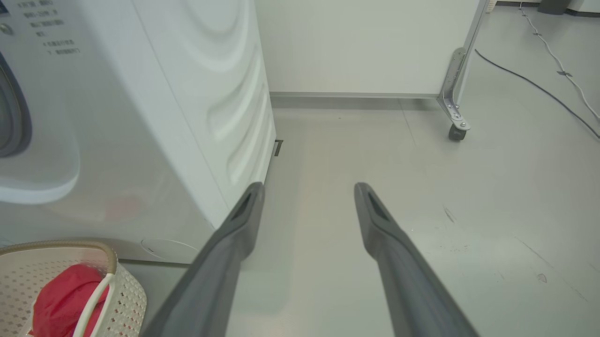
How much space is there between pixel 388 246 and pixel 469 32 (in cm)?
89.7

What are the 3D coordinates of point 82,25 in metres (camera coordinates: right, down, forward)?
(-0.155, -0.115, 0.156)

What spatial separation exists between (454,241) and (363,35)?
2.098 feet

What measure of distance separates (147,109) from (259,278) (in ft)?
1.259

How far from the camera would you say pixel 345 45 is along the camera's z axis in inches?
28.58

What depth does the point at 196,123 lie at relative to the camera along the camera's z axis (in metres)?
0.301

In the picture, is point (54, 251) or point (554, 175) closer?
point (54, 251)

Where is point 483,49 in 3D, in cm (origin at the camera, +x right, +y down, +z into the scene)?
(112.7, -82.7, 133.7)

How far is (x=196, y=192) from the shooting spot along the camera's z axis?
301 millimetres

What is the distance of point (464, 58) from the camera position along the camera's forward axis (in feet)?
2.342

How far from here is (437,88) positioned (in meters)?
0.794

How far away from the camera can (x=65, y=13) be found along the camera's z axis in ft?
0.494

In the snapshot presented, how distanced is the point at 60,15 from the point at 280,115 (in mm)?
791

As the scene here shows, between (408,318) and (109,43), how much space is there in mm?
253

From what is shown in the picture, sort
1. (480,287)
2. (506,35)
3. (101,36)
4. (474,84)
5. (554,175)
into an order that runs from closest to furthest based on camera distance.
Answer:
(101,36), (480,287), (554,175), (474,84), (506,35)

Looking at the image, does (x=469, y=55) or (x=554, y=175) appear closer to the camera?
(x=554, y=175)

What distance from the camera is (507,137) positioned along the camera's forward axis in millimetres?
744

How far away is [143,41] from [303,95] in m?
0.714

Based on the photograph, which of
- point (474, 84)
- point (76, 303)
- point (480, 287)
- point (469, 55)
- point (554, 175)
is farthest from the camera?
point (474, 84)

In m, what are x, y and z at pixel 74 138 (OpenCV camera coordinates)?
(-0.234, -0.049, 0.234)

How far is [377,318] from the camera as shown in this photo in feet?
1.371

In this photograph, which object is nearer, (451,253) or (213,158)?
(213,158)

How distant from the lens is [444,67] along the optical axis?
74.0 cm
